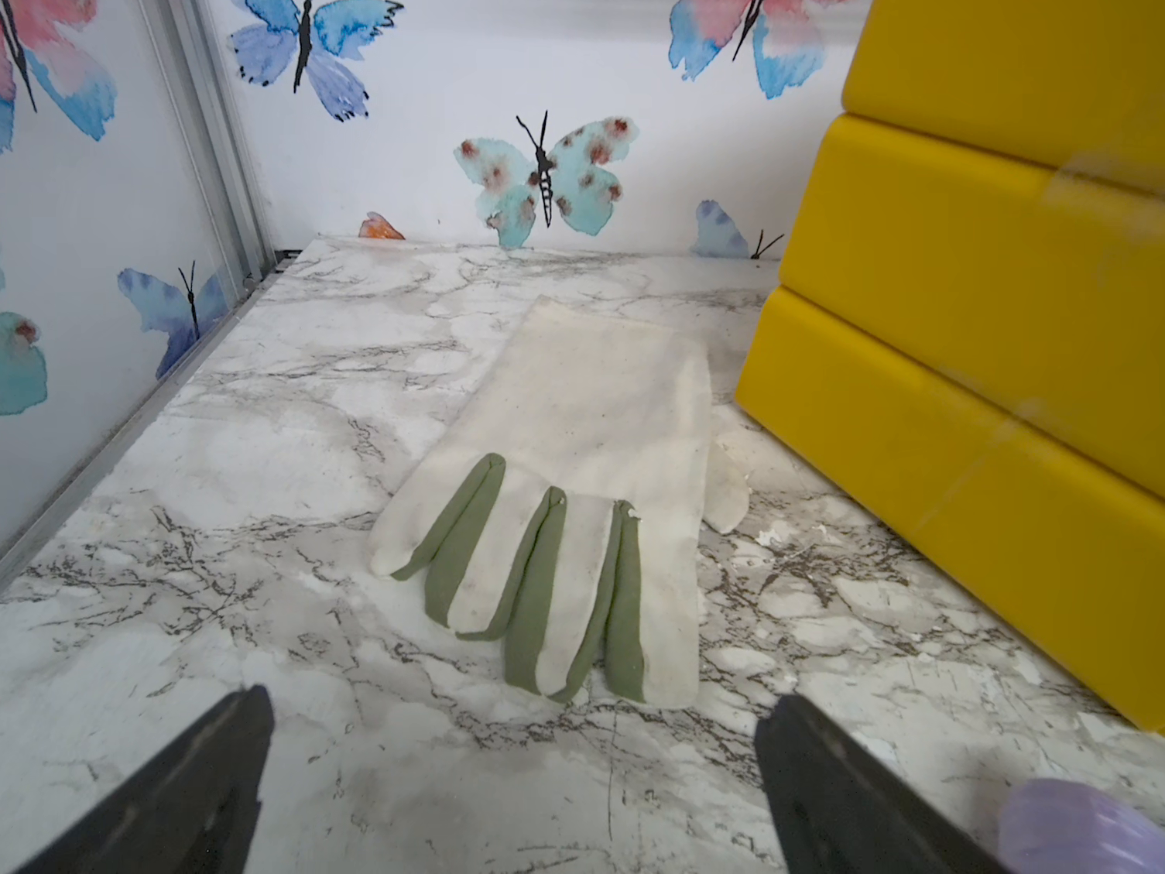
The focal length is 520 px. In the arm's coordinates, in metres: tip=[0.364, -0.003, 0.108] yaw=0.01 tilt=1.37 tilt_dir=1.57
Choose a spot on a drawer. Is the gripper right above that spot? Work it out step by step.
Drawer: pixel (1015, 395)
Spot straight below the gripper: (503, 869)
Error right in the image ≈ 0.191 m
Error up in the image ≈ 0.115 m
Image right, in the arm's axes = (cos(yaw), sin(yaw)) = (cos(0.01), sin(0.01)) = (1.000, 0.010)
Image up, in the arm's axes = (-sin(yaw), cos(yaw)) = (-0.010, 1.000)
Move = error right * image right + error up * image up = 0.191 * (1.000, 0.010) + 0.115 * (-0.010, 1.000) = (0.190, 0.117) m
Goal = tip + move = (0.364, -0.003) + (0.190, 0.117) = (0.554, 0.114) m
Distance to move = sqrt(0.190^2 + 0.117^2) = 0.223 m
Lined up (within 0.02 m)? 0.223 >= 0.02, so no
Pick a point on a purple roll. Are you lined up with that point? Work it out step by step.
Purple roll: pixel (1089, 830)
Spot straight below the gripper: (503, 869)
Error right in the image ≈ 0.161 m
Error up in the image ≈ 0.002 m
Image right, in the arm's axes = (cos(yaw), sin(yaw)) = (cos(0.01), sin(0.01)) = (1.000, 0.010)
Image up, in the arm's axes = (-sin(yaw), cos(yaw)) = (-0.010, 1.000)
Move = error right * image right + error up * image up = 0.161 * (1.000, 0.010) + 0.002 * (-0.010, 1.000) = (0.161, 0.004) m
Goal = tip + move = (0.364, -0.003) + (0.161, 0.004) = (0.525, 0.001) m
Distance to move = sqrt(0.161^2 + 0.004^2) = 0.161 m
Lined up (within 0.02 m)? 0.161 >= 0.02, so no
